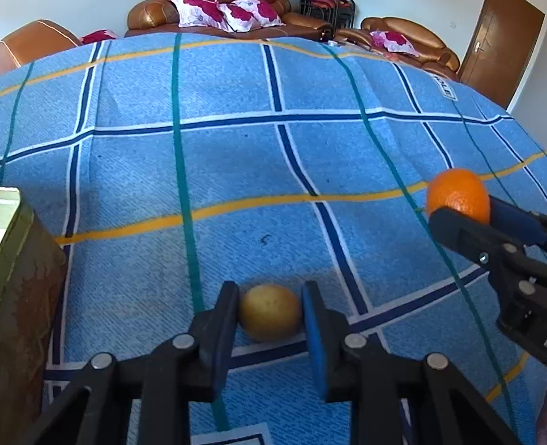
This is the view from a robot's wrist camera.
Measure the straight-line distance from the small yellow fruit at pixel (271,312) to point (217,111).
They're about 15.1 cm apart.
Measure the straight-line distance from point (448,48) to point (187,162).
They're about 387.4 cm apart.
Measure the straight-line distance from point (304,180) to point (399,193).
They're about 7.7 cm apart.
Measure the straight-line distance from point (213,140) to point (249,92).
They're about 5.1 cm apart.
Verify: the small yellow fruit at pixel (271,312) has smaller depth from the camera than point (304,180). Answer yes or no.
Yes
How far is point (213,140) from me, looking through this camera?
Somewhere near 18.3 cm.
